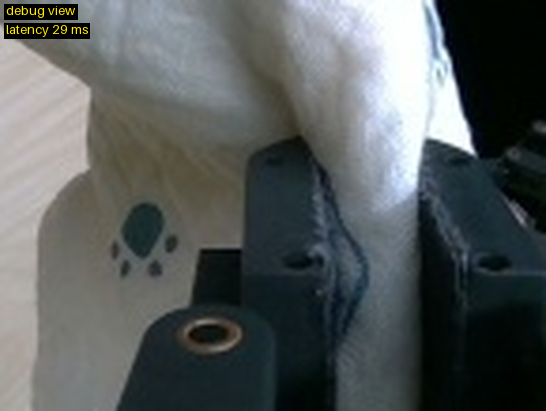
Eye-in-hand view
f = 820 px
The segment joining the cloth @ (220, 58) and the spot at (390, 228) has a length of 3.0 centimetres.
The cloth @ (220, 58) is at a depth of 10.0 centimetres.
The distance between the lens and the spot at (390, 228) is 9.1 centimetres.
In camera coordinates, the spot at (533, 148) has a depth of 39.8 centimetres.
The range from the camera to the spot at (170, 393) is 6.5 centimetres.
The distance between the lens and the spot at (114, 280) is 14.5 centimetres.
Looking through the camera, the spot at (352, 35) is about 9.1 centimetres away.
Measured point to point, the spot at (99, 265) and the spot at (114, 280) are 0.7 centimetres apart.
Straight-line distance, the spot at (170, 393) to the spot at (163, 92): 4.8 centimetres.
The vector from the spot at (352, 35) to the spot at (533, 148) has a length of 32.8 centimetres.
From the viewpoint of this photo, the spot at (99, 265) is 15.0 centimetres away.
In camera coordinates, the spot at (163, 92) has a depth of 10.3 centimetres.
